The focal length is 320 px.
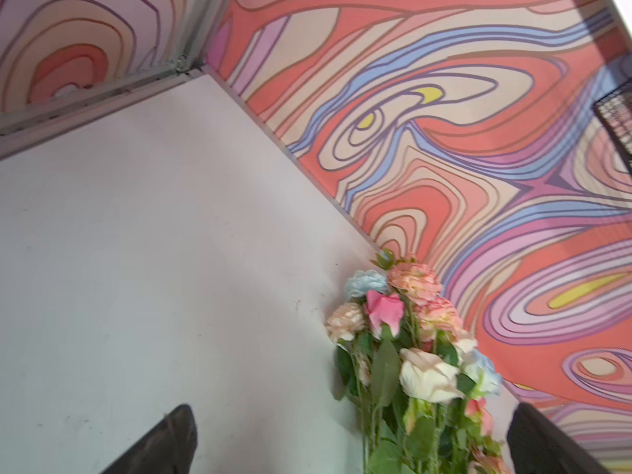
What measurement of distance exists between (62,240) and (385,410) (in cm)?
37.7

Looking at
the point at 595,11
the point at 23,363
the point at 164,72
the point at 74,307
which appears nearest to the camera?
the point at 23,363

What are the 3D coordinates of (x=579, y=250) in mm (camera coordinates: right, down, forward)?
(449, 23, 501)

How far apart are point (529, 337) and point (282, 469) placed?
56.9 cm

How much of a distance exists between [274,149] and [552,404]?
2.725 ft

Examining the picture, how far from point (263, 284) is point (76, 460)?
0.224 metres

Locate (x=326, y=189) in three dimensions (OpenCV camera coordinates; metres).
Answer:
(0.023, -0.086, 0.622)

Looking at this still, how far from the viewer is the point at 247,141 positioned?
527 millimetres

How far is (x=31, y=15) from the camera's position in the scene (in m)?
0.319

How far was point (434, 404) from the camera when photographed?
1.255ft

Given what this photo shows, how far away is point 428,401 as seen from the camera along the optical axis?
1.217 feet

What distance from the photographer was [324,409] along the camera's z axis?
0.399 meters

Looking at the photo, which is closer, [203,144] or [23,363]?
[23,363]

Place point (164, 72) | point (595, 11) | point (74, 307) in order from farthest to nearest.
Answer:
1. point (164, 72)
2. point (595, 11)
3. point (74, 307)

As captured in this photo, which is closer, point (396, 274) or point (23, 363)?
point (23, 363)

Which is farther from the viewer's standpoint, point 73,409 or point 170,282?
point 170,282

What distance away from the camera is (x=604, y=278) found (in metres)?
0.509

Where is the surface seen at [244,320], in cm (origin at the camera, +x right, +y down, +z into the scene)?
(-8.2, 9.3, 39.0)

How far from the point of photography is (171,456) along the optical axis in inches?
3.45

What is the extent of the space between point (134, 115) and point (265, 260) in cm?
23.0

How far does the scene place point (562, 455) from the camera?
0.220 ft

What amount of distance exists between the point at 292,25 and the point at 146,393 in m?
0.475

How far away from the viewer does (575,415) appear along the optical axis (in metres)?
0.700
